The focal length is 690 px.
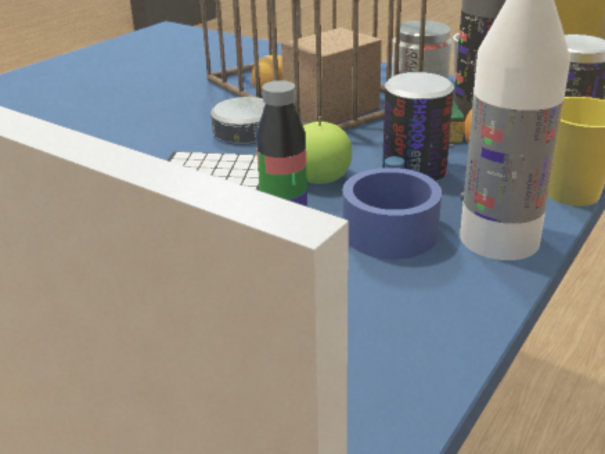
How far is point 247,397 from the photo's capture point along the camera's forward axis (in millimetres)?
274

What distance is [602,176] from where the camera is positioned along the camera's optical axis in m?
0.706

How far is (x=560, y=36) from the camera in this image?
21.65 inches

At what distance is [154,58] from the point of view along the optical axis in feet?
3.885

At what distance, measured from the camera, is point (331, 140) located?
2.429 ft

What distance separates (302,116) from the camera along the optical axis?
3.067ft

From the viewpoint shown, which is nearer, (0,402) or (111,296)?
(111,296)

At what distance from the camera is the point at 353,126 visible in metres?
0.904

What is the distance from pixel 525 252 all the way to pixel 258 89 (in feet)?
1.551

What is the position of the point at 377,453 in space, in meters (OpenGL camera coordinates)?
(0.049, -0.148, -0.462)

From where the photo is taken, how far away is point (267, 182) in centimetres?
65.4

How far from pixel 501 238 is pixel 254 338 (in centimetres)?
42.9

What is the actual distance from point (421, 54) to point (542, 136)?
15.09 inches

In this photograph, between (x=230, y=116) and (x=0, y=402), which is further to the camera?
(x=230, y=116)

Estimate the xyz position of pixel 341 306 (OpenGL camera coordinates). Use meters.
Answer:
(0.014, -0.028, -0.243)

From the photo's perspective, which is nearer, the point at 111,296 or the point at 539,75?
the point at 111,296

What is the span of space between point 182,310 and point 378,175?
0.450 meters

